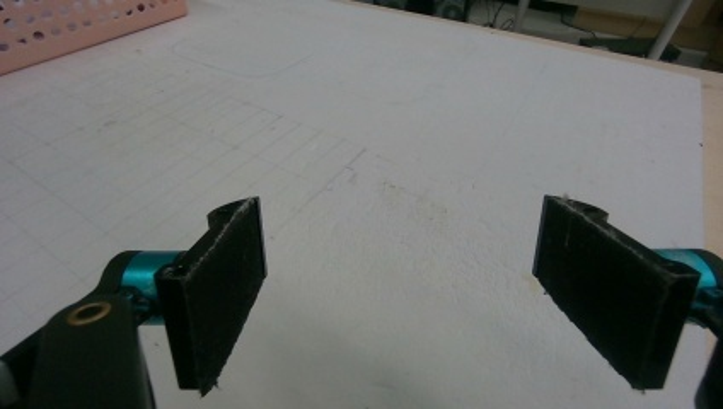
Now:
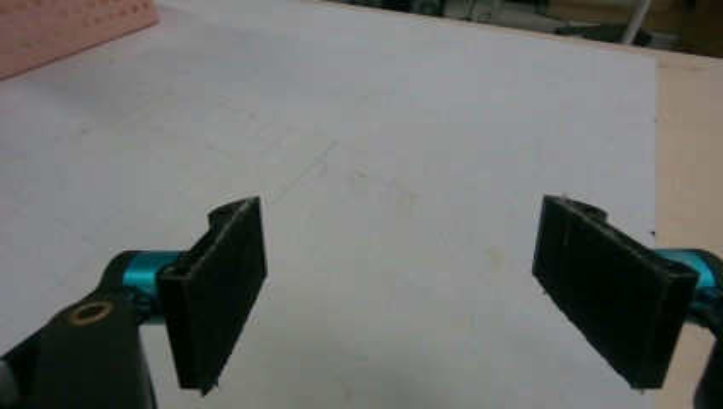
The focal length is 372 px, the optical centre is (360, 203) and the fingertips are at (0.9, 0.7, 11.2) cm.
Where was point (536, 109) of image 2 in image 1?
[573, 126]
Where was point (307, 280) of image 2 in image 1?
[334, 293]
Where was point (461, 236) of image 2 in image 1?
[495, 257]
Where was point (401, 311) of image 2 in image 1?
[432, 334]
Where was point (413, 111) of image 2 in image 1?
[445, 121]
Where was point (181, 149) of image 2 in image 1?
[207, 146]
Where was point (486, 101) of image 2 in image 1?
[521, 114]
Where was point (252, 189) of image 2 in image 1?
[278, 194]
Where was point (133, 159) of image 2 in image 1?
[158, 154]
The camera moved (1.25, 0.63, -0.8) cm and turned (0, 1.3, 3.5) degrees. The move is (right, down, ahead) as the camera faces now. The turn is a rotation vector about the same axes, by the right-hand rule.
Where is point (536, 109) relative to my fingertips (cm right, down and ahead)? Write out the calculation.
Same point in image 1: (573, 126)
Lens distortion: small
Corrected for the turn = (573, 126) rotated by (0, -1.3, -3.5) degrees = (557, 115)
Disparity in x = 557 - 536 = 21 px
Pixels from centre = 557 - 360 = 197 px
Depth = (focal length · move right - pixels from centre · move ahead) / disparity = (372 · 1.25 - 197 · (-0.8)) / 21 = (465 - (-157.6)) / 21 = 622.6 / 21 = 29.6 cm
Right of the camera = (x - centre x) · depth / focal length = (536 - 360) · 29.6 / 372 = 14.0 cm
Down from the camera = (y - centre y) · depth / focal length = (109 - 203) · 29.6 / 372 = -7.5 cm
From the fingertips = (right, down, depth) - fingertips = (14.0, -7.5, 29.6) - (0.9, 0.7, 11.2) = (13.1, -8.2, 18.4) cm
Between the fingers? no
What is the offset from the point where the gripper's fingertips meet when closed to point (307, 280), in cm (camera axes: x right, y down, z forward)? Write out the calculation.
Same point in image 1: (334, 293)
Lens distortion: small
Corrected for the turn = (334, 293) rotated by (0, -1.3, -3.5) degrees = (331, 295)
Disparity in x = 331 - 307 = 24 px
Pixels from centre = 331 - 360 = -29 px
Depth = (focal length · move right - pixels from centre · move ahead) / disparity = (372 · 1.25 - (-29) · (-0.8)) / 24 = (465 - 23.2) / 24 = 441.8 / 24 = 18.4 cm
Right of the camera = (x - centre x) · depth / focal length = (307 - 360) · 18.4 / 372 = -2.6 cm
Down from the camera = (y - centre y) · depth / focal length = (280 - 203) · 18.4 / 372 = 3.8 cm
From the fingertips = (right, down, depth) - fingertips = (-2.6, 3.8, 18.4) - (0.9, 0.7, 11.2) = (-3.5, 3.1, 7.2) cm
Between the fingers? no
